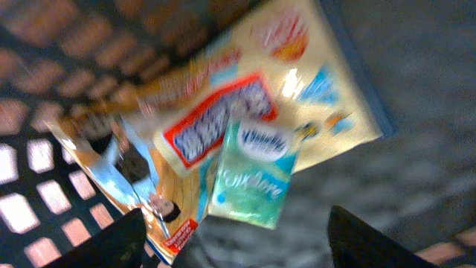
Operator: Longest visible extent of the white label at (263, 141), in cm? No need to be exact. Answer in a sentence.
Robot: The true length of the white label at (263, 141), not its pixel size, is 3 cm.
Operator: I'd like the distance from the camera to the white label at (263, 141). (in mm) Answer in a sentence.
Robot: The white label at (263, 141) has a depth from the camera of 162 mm.
